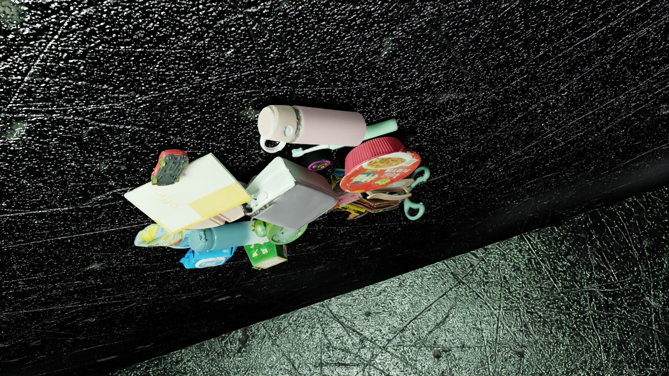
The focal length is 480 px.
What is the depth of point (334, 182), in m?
1.170
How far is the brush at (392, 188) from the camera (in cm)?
126.1
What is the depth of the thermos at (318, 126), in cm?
85.5
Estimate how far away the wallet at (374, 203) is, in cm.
129.8
